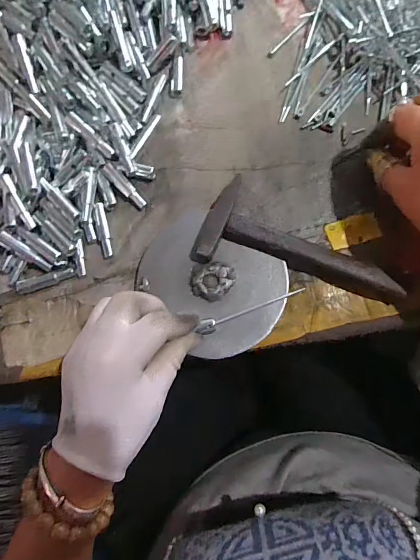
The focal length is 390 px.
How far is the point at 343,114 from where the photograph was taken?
36.5cm

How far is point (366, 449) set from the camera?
0.409 meters

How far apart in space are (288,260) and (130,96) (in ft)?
0.693

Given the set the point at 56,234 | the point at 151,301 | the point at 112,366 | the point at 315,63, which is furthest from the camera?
the point at 315,63

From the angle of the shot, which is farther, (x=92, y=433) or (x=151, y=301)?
(x=151, y=301)

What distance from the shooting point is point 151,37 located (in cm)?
37.8

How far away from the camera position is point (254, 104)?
37.5 centimetres

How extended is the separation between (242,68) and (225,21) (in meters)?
0.048

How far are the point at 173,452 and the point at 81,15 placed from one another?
490 millimetres

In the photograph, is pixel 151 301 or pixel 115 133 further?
pixel 115 133

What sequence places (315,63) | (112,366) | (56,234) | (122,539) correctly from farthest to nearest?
(122,539), (315,63), (56,234), (112,366)

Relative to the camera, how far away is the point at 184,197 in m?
0.360

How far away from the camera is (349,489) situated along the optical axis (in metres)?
0.372

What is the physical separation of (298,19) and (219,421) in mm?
477

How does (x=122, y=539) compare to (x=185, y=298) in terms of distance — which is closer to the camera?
(x=185, y=298)

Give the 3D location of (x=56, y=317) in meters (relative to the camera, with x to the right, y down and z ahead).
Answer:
(-0.138, 0.034, 0.352)

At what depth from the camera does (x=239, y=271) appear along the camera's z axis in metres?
0.336

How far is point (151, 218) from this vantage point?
14.15 inches

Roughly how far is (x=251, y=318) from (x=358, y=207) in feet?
0.453

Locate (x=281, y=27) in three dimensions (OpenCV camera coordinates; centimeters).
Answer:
(7.2, -25.1, 38.8)

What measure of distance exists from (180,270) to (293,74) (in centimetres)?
22.1

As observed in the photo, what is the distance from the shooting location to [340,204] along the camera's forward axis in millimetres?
352

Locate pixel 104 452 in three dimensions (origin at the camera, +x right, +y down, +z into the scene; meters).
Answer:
(-0.073, 0.120, 0.270)
